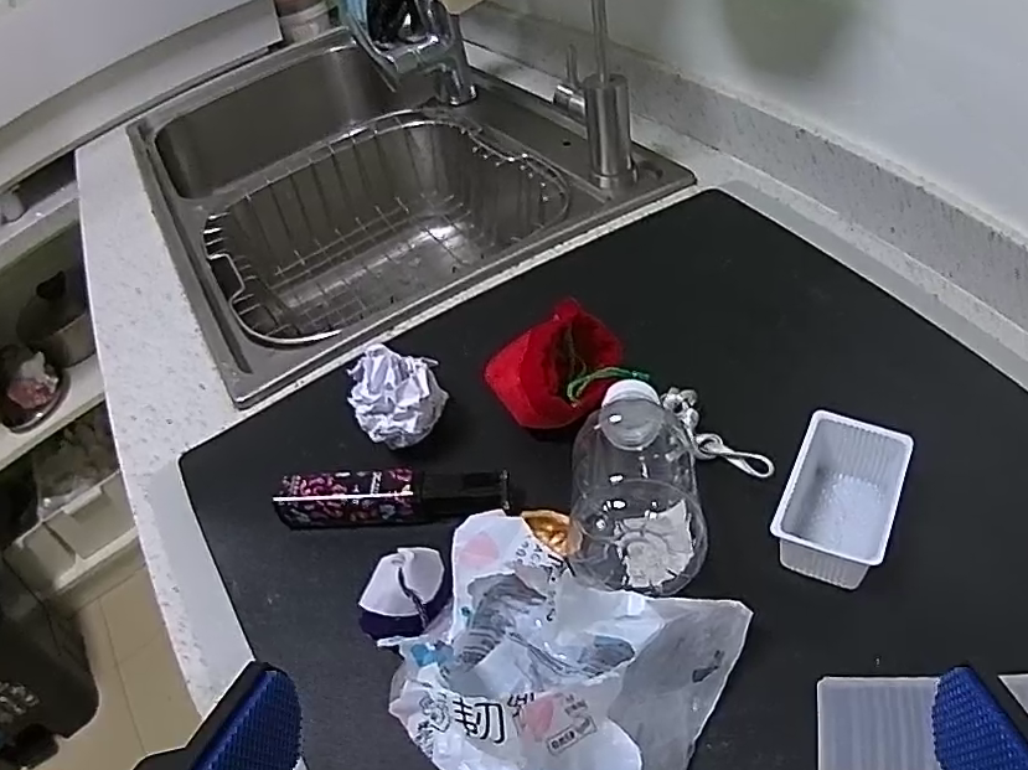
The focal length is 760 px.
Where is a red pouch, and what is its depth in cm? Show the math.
Location: (551, 366)
Endpoints: (508, 413), (607, 326)
Size in the image = sqrt((607 - 508)**2 + (413 - 326)**2) = 132 px
Real size ~ 7.4 cm
Depth = focal length * real size / size in the image = 760 * 7.4 / 132 = 42.6 cm
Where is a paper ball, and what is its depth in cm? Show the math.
Location: (398, 394)
Endpoints: (375, 443), (410, 356)
Size in the image = sqrt((410 - 375)**2 + (443 - 356)**2) = 94 px
Real size ~ 5.2 cm
Depth = focal length * real size / size in the image = 760 * 5.2 / 94 = 42.0 cm
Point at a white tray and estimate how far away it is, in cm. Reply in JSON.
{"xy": [842, 500], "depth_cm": 38.3}
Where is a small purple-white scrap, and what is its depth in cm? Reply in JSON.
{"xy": [402, 589], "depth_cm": 32.9}
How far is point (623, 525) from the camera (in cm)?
35.4
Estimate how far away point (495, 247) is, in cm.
73.2
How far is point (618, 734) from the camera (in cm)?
26.9
